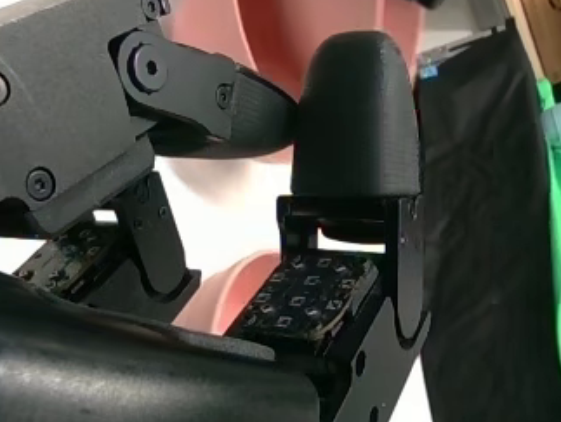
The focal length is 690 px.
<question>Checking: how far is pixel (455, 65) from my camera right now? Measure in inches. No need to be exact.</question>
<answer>46 in</answer>
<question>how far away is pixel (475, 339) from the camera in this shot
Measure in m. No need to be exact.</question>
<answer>0.91 m</answer>
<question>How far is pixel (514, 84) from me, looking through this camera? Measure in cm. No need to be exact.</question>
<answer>110 cm</answer>
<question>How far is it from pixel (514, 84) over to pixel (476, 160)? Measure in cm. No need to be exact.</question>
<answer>16 cm</answer>
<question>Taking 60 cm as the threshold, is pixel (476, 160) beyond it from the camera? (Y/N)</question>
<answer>Y</answer>
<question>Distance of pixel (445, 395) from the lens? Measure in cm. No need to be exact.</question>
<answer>91 cm</answer>
